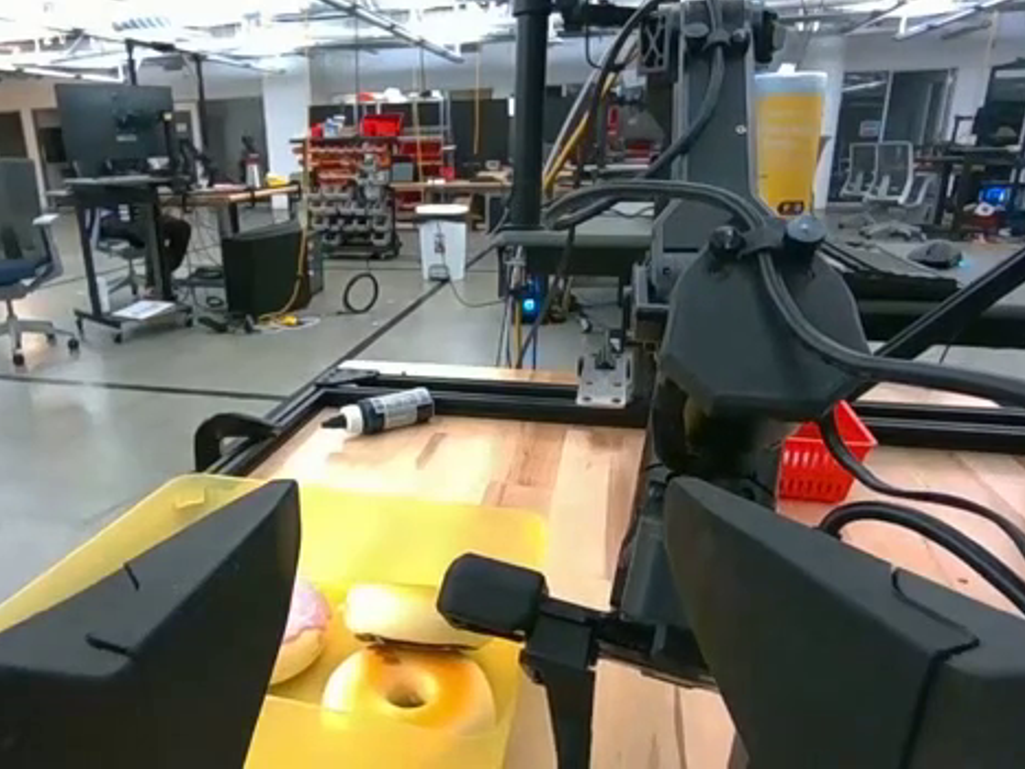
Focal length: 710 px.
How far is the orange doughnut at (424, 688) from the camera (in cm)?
34.8
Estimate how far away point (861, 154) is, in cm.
458.9
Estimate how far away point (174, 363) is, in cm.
393.3
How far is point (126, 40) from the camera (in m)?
5.186
